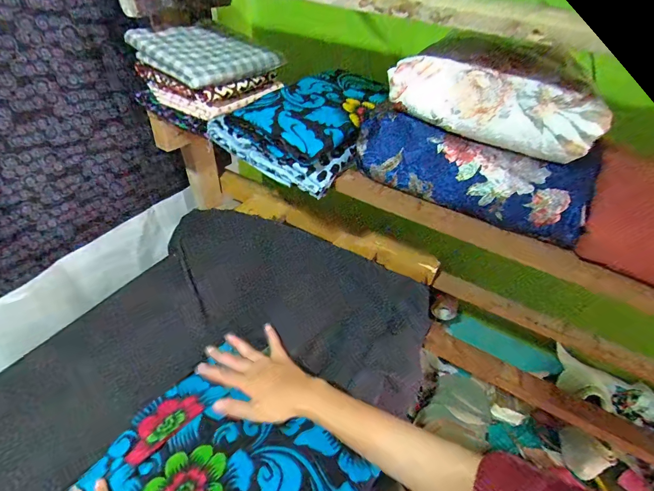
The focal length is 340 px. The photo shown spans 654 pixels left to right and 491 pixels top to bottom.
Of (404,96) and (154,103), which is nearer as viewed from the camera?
(404,96)

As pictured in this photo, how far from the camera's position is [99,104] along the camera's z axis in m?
0.611

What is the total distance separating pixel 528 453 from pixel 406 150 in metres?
0.619

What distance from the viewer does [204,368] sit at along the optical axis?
0.468 meters

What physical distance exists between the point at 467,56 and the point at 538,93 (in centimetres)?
9.3

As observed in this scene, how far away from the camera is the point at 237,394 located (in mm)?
440

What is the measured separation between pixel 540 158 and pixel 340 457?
41.8 cm

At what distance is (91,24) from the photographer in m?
0.548

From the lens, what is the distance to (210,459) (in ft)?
1.285

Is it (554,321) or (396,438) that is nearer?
(396,438)

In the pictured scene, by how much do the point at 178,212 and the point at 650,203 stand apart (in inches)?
33.74

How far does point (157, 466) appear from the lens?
14.89 inches

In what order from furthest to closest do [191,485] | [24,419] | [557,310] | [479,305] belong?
[479,305] → [557,310] → [24,419] → [191,485]

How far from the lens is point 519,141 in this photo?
1.255 ft

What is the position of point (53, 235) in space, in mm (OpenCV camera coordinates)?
(-500, -19, 627)

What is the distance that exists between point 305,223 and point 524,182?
465 mm

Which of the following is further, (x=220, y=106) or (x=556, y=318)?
(x=556, y=318)

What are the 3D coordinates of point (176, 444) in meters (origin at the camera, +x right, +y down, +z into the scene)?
(-0.174, 0.231, 0.398)

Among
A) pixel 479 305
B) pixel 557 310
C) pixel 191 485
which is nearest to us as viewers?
pixel 191 485

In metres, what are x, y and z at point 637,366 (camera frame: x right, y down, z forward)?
(0.529, 0.205, 0.584)

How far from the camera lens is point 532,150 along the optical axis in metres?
0.387

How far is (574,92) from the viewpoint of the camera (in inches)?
13.78

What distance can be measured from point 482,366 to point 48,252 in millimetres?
795
